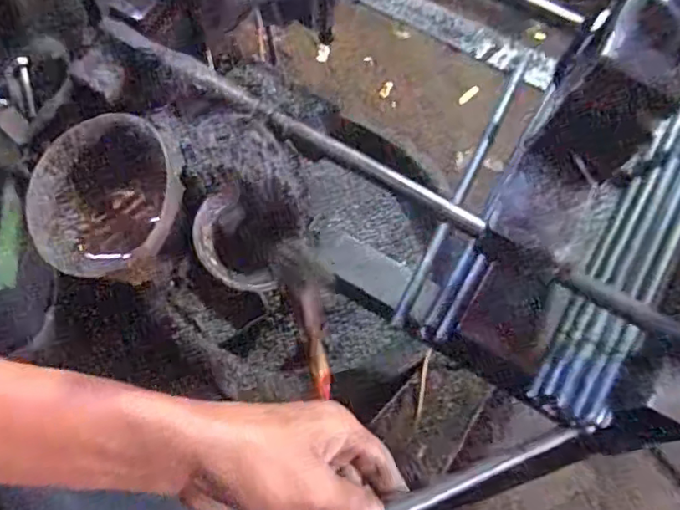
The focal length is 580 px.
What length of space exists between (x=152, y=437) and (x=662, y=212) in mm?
424

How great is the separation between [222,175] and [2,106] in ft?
0.73

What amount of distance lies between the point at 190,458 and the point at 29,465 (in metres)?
0.09

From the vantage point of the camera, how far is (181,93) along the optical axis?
44.9 centimetres

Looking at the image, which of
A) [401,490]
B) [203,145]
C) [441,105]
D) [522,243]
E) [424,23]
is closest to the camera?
[401,490]

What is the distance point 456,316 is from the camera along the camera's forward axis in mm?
476

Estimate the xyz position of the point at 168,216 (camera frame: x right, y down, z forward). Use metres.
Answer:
(-0.134, -0.030, 0.445)

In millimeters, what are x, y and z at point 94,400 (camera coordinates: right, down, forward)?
(-126, 74, 285)

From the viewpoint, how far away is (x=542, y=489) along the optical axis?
1071 mm

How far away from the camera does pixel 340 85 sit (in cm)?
127.8

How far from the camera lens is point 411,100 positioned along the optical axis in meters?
1.33

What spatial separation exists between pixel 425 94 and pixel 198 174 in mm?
989

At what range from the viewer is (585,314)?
453 millimetres

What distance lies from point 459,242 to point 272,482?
0.916 ft

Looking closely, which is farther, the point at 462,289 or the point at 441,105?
the point at 441,105

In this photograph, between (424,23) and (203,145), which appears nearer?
(203,145)

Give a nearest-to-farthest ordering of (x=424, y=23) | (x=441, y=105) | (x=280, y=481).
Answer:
(x=280, y=481) → (x=424, y=23) → (x=441, y=105)

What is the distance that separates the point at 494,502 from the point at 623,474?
0.774ft

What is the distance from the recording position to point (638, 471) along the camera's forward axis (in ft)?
3.58

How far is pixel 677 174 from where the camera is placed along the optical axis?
49.3 cm

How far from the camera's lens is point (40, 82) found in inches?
18.99

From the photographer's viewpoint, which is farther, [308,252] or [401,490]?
[308,252]

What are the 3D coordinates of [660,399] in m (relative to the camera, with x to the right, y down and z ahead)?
(0.206, 0.094, 0.392)
